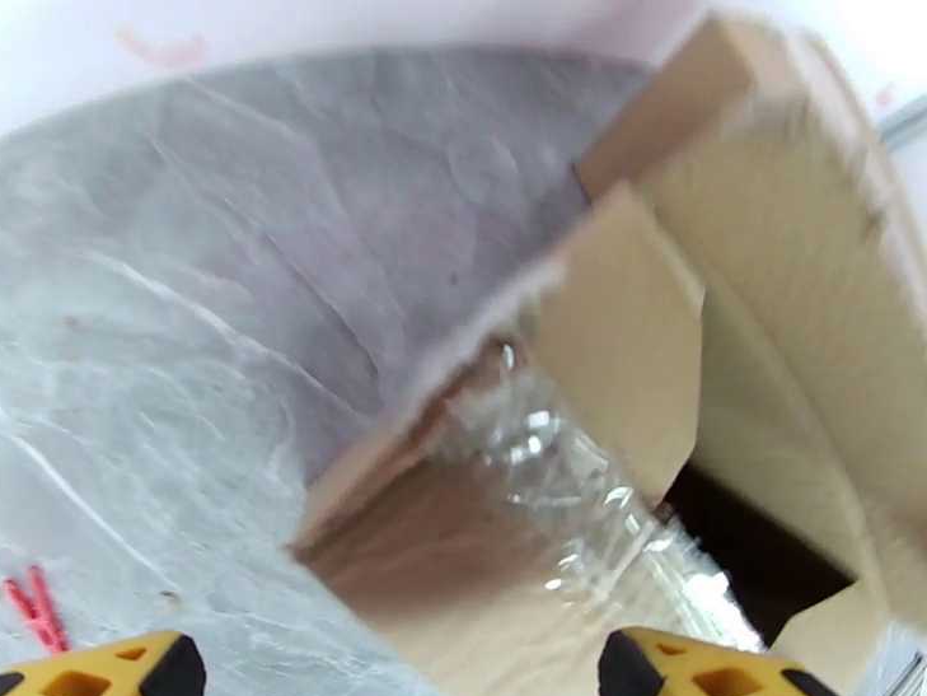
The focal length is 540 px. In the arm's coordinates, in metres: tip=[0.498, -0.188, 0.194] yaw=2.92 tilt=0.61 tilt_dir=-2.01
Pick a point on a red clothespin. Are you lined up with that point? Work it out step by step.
Red clothespin: pixel (38, 613)
Where the gripper would land if lowered vertically: (402, 628)
Error right in the picture ≈ -0.190 m
Error up in the picture ≈ -0.060 m (measured in the arm's xy plane; from this camera angle, the point appears above the landing spot)
Picture right, in the arm's axes = (cos(yaw), sin(yaw)) = (cos(2.92), sin(2.92)) = (-0.976, 0.220)
Picture up, in the arm's axes = (-sin(yaw), cos(yaw)) = (-0.220, -0.976)
Move = error right * picture right + error up * picture up = -0.190 * (-0.976, 0.220) + (-0.060) * (-0.220, -0.976) = (0.199, 0.017) m
Target = tip + move = (0.498, -0.188) + (0.199, 0.017) = (0.697, -0.171) m
Distance to move = sqrt(0.199^2 + 0.017^2) = 0.200 m
Lined up (within 0.02 m)? 0.200 >= 0.02, so no
